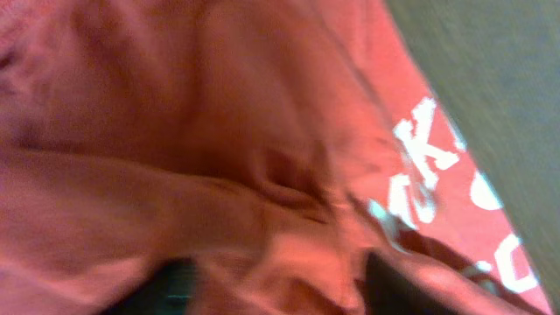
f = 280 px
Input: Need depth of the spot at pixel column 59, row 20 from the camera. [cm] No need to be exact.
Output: ~9 centimetres
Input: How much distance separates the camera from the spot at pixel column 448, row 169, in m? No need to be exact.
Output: ~0.16 metres
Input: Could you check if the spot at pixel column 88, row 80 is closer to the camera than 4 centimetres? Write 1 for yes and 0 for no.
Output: 0
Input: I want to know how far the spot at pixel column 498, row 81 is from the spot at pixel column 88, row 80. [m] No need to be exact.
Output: ~0.20 metres
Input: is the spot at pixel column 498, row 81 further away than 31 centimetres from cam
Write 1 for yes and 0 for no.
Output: 0
